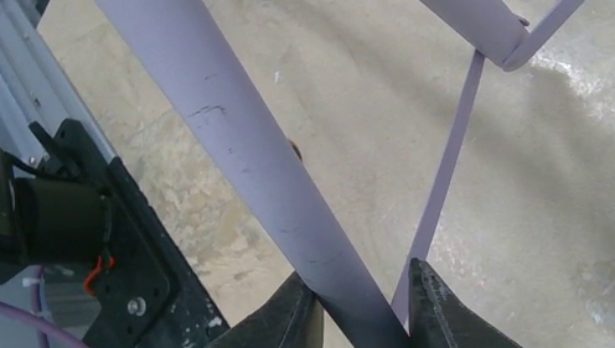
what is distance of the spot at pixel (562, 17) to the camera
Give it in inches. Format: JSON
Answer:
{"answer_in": 9.7}
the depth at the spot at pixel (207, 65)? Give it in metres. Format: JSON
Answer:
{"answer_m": 0.091}
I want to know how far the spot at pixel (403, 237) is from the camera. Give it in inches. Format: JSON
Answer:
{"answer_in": 11.3}
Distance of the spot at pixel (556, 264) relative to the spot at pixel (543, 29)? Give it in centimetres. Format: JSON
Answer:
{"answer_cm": 11.2}
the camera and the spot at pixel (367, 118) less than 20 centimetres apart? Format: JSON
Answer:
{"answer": false}
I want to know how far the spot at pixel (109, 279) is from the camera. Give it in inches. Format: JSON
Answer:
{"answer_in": 16.8}
